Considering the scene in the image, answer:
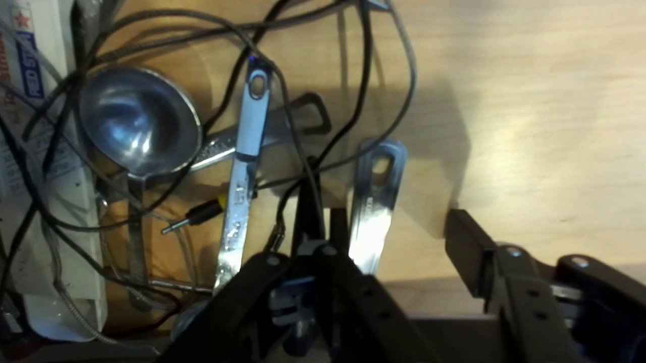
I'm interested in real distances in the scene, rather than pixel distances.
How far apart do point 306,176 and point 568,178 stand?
11.5 centimetres

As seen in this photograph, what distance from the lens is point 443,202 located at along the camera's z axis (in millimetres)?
168

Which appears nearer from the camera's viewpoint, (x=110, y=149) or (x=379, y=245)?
(x=110, y=149)

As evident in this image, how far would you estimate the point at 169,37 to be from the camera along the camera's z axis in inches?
5.40

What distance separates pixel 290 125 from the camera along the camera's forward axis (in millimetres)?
152

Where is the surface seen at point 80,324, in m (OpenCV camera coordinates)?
(-0.116, 0.067, 0.175)

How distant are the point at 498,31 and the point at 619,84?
5.5 centimetres

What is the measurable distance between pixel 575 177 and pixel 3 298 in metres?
0.26

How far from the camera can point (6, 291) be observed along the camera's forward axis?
168 millimetres

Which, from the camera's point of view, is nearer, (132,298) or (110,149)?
(110,149)

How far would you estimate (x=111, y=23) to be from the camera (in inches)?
5.25

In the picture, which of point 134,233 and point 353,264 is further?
point 134,233

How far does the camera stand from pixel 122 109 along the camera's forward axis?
14.0 cm

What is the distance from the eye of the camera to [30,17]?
12.6cm

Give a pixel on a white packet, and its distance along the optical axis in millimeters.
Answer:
[40, 149], 144 millimeters

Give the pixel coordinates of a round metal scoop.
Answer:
(141, 121)

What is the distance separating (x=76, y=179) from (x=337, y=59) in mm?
114

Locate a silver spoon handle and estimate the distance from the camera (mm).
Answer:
(377,202), 163 mm

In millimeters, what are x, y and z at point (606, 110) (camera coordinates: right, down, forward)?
(114, -29, 150)

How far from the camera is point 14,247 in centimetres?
15.5
